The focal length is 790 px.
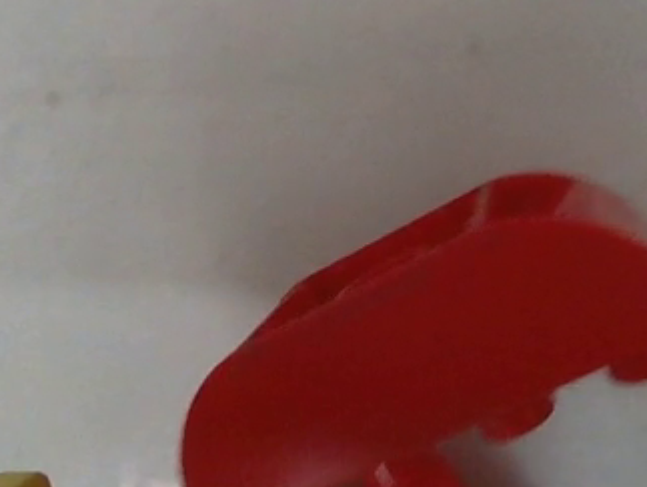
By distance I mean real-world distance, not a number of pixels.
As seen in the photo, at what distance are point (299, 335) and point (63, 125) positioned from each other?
0.059 m

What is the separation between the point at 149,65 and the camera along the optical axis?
11.6cm

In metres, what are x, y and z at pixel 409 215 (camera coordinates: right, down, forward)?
(0.012, -0.004, 0.112)

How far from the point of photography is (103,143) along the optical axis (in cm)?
12.1

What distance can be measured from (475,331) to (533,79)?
0.041 metres

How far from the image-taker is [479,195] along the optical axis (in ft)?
0.339

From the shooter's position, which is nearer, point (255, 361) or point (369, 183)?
point (255, 361)

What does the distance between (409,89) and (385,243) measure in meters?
0.022

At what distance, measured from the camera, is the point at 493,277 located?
7.8 cm

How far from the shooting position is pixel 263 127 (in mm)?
114

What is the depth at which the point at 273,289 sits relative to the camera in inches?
4.70

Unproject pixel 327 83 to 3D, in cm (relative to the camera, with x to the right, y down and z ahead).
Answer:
(0.1, -2.2, 11.0)

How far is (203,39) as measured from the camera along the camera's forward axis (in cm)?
11.3

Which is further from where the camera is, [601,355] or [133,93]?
[133,93]

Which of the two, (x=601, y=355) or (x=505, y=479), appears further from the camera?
(x=505, y=479)

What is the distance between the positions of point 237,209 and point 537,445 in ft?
0.185

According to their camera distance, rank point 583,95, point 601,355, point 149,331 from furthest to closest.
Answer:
point 149,331 > point 583,95 > point 601,355

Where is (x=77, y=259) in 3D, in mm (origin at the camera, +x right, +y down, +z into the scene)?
(-39, 3, 126)

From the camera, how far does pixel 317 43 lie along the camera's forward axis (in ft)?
0.358

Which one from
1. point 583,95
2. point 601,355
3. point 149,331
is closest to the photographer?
point 601,355

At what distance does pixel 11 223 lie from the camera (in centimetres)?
12.8

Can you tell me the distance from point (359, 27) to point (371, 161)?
0.018 m

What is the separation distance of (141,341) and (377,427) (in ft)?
0.178
